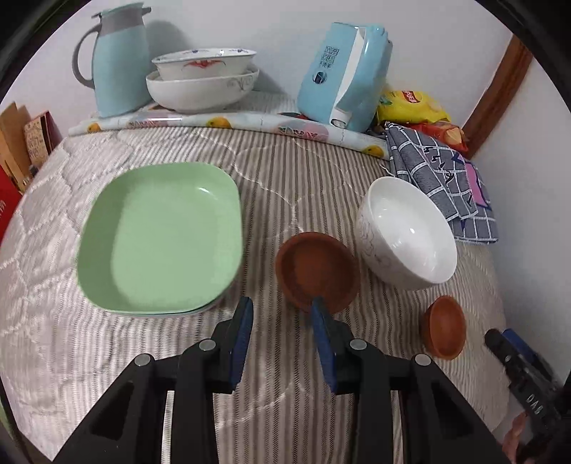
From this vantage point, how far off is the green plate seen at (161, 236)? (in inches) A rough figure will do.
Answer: 7
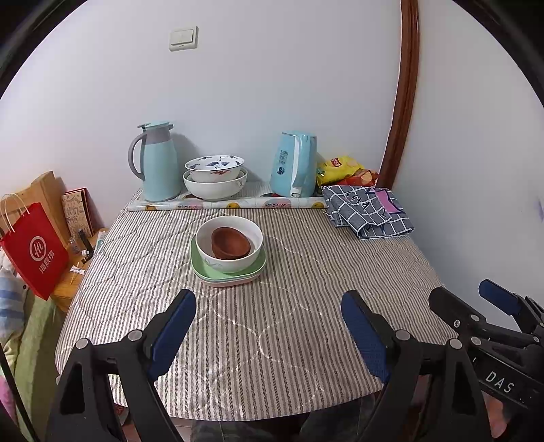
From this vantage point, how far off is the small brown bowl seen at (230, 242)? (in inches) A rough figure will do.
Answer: 15
